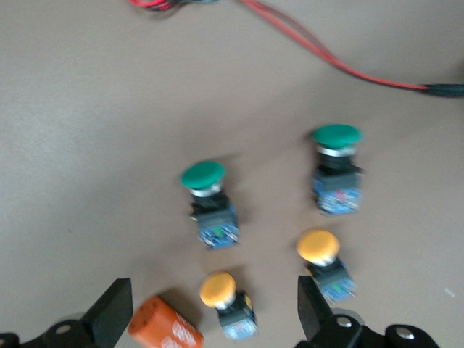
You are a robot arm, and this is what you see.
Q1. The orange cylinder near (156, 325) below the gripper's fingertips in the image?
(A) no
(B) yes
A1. B

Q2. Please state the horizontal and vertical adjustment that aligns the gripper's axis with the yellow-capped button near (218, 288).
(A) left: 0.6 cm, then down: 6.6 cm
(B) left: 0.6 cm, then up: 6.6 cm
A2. A

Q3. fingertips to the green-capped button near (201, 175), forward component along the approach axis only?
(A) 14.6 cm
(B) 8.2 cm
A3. B

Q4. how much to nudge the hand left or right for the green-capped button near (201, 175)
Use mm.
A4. Left: 18 mm

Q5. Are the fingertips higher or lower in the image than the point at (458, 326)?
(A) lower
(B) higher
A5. B

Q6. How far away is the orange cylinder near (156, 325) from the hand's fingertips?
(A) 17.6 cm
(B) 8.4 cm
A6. A

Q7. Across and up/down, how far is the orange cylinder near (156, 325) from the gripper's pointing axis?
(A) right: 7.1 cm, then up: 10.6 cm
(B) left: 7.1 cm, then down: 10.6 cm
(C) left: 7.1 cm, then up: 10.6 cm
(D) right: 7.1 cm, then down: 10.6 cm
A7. B

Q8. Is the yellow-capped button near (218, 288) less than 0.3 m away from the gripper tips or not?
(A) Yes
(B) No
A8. A

